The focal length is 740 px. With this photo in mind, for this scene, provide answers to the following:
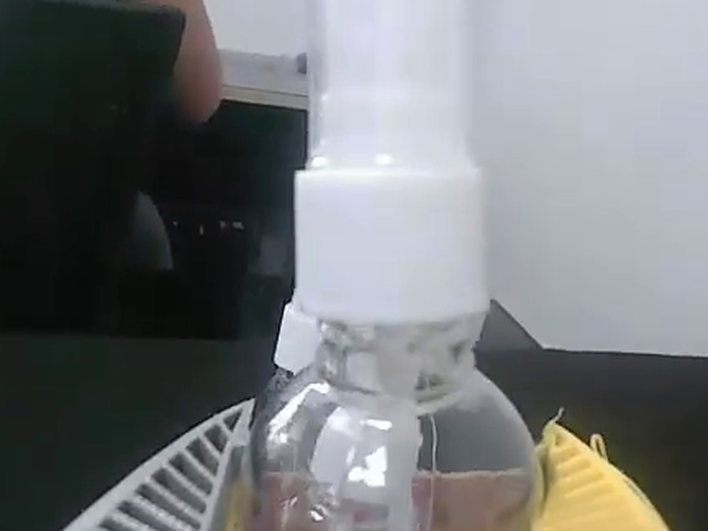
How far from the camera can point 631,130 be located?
103.8cm

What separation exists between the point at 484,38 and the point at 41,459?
4.016 feet

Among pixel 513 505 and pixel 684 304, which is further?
pixel 684 304

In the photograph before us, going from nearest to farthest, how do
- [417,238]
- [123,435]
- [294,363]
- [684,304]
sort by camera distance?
[417,238]
[294,363]
[123,435]
[684,304]

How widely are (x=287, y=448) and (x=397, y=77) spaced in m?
0.053

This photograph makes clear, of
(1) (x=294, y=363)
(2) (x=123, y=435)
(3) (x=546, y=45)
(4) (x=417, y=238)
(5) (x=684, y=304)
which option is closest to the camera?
(4) (x=417, y=238)

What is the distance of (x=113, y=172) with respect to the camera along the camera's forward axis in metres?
0.604

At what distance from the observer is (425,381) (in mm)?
98

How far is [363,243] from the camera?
9.5 centimetres

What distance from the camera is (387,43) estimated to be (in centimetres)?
9.4

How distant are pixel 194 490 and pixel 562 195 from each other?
3.708 ft

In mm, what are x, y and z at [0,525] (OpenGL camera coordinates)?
(-143, -105, -301)

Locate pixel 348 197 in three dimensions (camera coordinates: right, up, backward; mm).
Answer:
(-1, 9, -95)

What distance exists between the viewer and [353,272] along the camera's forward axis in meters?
0.095

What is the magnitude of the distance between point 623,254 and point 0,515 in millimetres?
908

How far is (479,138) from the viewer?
4.564ft

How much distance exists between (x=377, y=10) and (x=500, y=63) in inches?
51.82

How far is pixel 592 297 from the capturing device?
1092 millimetres

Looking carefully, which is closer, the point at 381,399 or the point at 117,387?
the point at 381,399

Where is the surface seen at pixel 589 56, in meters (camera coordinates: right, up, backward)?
(0.353, 0.314, -1.128)

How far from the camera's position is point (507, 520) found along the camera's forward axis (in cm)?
10.2

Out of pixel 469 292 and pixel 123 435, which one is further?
pixel 123 435
